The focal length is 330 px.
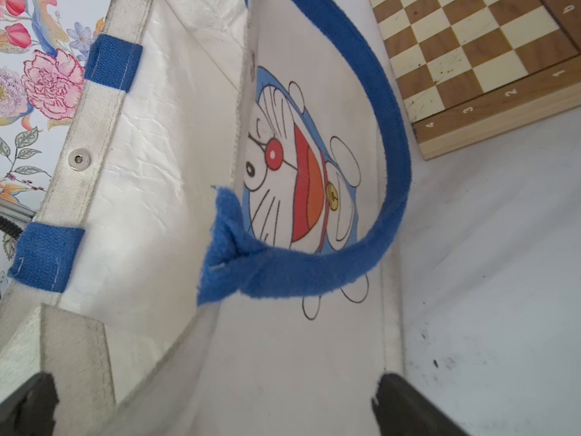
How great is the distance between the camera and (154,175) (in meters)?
0.239

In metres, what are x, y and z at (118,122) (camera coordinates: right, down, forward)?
(-0.132, -0.069, 0.230)

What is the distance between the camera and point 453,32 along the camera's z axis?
318 mm

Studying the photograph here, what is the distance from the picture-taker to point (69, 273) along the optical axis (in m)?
0.190

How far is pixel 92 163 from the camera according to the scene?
21.4 cm

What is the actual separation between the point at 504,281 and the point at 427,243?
5.2 cm

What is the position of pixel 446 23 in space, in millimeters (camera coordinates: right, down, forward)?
(131, -159, 324)

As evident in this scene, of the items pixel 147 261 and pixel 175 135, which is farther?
pixel 175 135

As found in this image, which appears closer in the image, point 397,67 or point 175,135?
point 175,135

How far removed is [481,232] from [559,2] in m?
0.163

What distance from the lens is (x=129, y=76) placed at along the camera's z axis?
0.233 meters

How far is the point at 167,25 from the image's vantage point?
0.815 feet

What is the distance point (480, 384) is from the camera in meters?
0.251

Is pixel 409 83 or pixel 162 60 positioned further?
pixel 409 83

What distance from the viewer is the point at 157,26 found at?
0.243m

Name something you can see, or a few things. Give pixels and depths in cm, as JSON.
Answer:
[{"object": "blue strap", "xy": [387, 129], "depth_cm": 22.3}]

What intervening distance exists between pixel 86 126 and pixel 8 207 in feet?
2.700

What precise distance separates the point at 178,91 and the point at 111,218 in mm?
114
